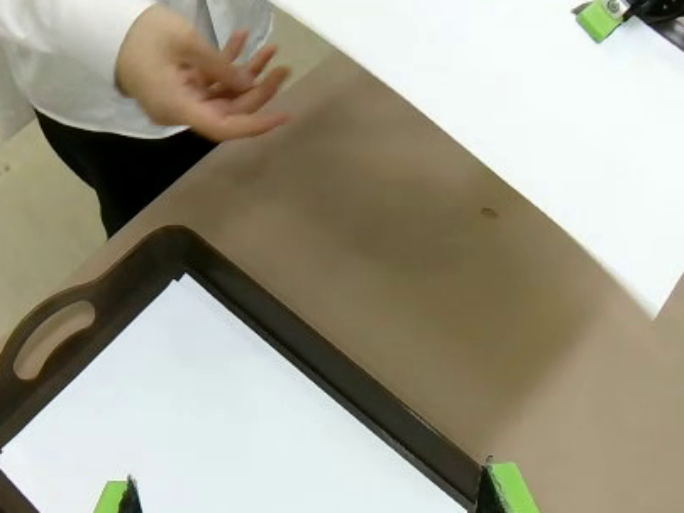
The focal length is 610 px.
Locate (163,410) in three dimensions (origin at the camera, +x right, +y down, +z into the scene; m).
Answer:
(-0.135, 0.117, 0.442)

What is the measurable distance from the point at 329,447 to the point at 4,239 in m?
1.307

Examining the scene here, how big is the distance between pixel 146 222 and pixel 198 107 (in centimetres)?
15.4

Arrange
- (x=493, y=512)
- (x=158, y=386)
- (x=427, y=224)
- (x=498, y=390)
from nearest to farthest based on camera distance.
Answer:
1. (x=493, y=512)
2. (x=158, y=386)
3. (x=498, y=390)
4. (x=427, y=224)

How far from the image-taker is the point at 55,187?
4.934ft

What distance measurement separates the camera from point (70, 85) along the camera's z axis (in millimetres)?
599

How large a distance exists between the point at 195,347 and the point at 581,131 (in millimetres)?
324

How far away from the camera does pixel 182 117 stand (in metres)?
0.411

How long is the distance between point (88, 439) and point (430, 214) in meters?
0.354

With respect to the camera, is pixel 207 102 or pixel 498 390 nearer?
pixel 207 102

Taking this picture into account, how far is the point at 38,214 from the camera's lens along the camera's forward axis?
145.9 cm

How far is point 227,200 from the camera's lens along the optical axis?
0.544m

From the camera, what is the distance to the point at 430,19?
370 mm

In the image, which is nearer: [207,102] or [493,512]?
[493,512]

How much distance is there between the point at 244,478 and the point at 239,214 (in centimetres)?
23.1

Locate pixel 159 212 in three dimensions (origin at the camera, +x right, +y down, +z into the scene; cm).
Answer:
(-16.2, -4.1, 53.2)

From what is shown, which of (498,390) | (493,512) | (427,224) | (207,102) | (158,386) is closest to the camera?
(493,512)

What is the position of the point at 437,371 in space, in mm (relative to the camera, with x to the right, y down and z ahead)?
(79, 93, 490)

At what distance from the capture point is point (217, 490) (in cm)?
42.0

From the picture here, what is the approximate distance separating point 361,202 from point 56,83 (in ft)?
1.165

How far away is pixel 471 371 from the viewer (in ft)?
1.619

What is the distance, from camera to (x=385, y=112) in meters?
0.614

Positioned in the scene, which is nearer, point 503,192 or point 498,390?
point 498,390
